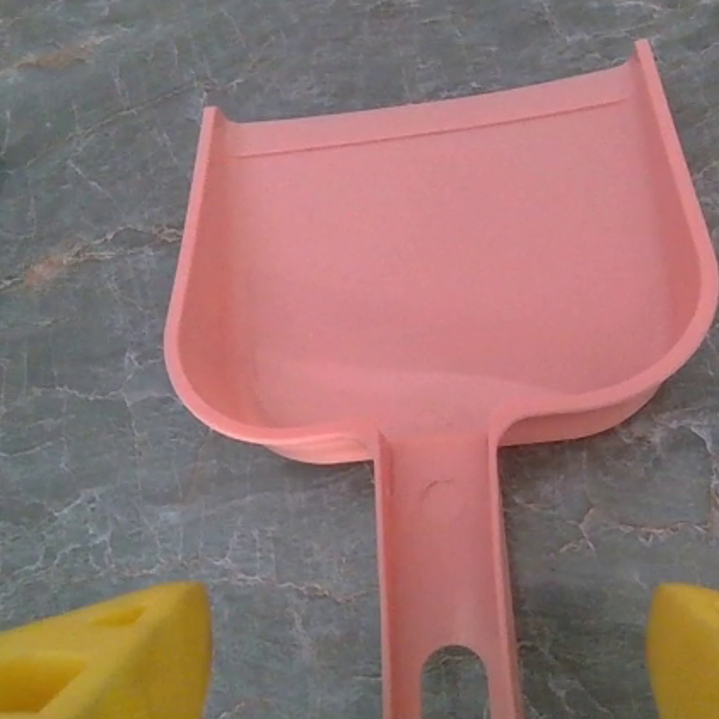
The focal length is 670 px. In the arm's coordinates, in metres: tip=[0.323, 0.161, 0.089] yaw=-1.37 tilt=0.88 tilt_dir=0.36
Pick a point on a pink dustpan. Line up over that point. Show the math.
Pink dustpan: at (439, 251)
Spot straight below the gripper: (477, 629)
Error right in the picture ≈ -0.010 m
Error up in the picture ≈ 0.105 m
Picture right, in the arm's axes = (cos(yaw), sin(yaw)) = (cos(-1.37), sin(-1.37)) = (0.199, -0.980)
Picture up, in the arm's axes = (-sin(yaw), cos(yaw)) = (0.980, 0.199)
Move = error right × picture right + error up × picture up = -0.010 × (0.199, -0.980) + 0.105 × (0.980, 0.199) = (0.101, 0.031) m
New position = tip + move = (0.323, 0.161) + (0.101, 0.031) = (0.424, 0.192) m
Distance to move = √(0.101² + 0.031²) = 0.106 m
Lined up before the move (within 0.02 m)? 0.106 ≥ 0.02, so no
